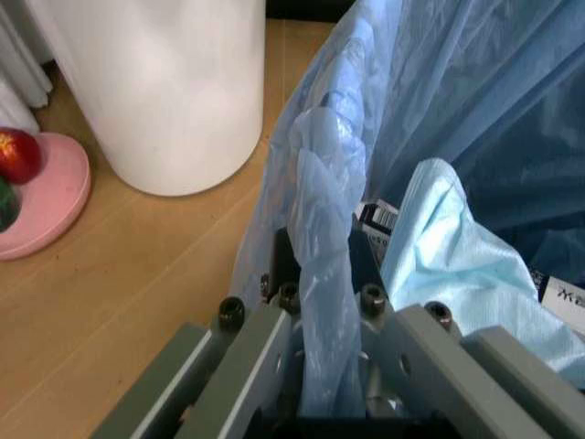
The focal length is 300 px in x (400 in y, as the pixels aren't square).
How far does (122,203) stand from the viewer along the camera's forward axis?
54.6 cm

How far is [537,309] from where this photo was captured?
15.1 centimetres

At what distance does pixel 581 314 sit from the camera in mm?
151

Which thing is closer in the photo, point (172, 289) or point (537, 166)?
point (537, 166)

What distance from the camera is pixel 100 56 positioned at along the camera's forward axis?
1.244 ft

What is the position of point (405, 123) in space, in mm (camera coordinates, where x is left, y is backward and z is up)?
(-79, -201, 51)

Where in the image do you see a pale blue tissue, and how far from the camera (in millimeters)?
[456, 265], 169 millimeters

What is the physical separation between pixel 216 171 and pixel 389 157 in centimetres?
39.2

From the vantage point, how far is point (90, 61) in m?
0.390

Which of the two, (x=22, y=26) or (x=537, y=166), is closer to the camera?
(x=537, y=166)

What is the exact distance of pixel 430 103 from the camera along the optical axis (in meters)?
0.192

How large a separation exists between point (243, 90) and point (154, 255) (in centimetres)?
25.9

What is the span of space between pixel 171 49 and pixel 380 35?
0.328 m

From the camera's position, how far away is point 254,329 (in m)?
0.082

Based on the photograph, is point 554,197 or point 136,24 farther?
point 136,24

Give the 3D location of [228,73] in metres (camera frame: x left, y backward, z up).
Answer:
(0.093, -0.445, 0.170)

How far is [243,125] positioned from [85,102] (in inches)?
9.82

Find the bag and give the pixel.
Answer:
(319,303)

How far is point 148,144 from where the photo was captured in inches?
18.53
